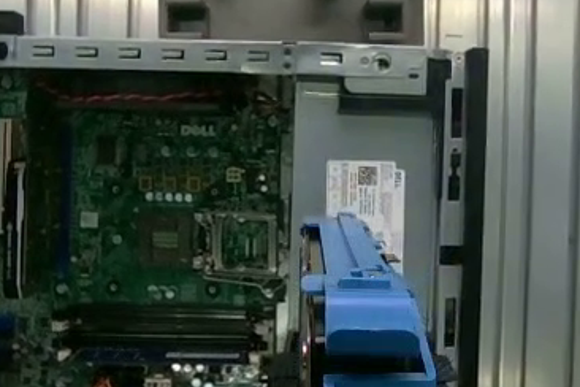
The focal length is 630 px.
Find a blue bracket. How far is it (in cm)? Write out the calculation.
Pixel: (379, 364)
Edges: (325, 369), (431, 359)
Size in the image = sqrt((431 - 325)^2 + (369 - 359)^2) = 106 px
Actual size: about 2.1 cm
Depth = focal length * actual size / size in the image = 630 * 2.1 / 106 = 12.5 cm
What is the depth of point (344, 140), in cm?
34.3
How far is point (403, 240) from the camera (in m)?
0.344
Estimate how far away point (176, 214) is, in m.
0.478
